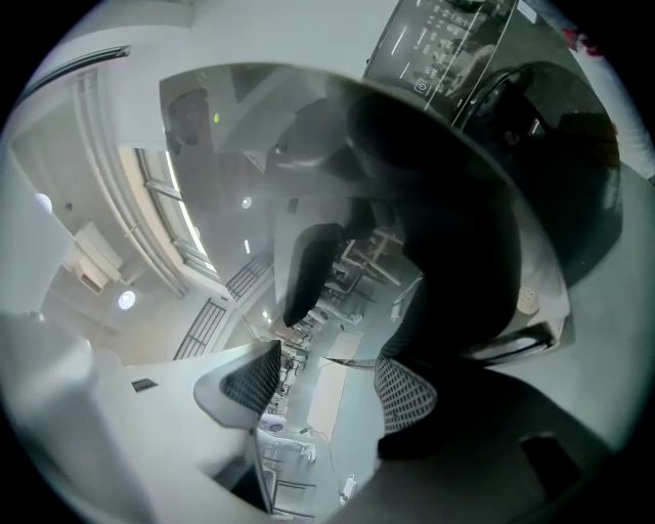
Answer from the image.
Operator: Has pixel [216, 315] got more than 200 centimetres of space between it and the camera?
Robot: yes
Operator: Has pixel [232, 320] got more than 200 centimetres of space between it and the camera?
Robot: yes
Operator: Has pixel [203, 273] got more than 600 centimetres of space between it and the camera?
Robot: no
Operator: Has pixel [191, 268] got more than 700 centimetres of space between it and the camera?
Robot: no
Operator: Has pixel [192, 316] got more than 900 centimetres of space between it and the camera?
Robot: no
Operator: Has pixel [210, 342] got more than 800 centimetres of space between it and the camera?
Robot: no
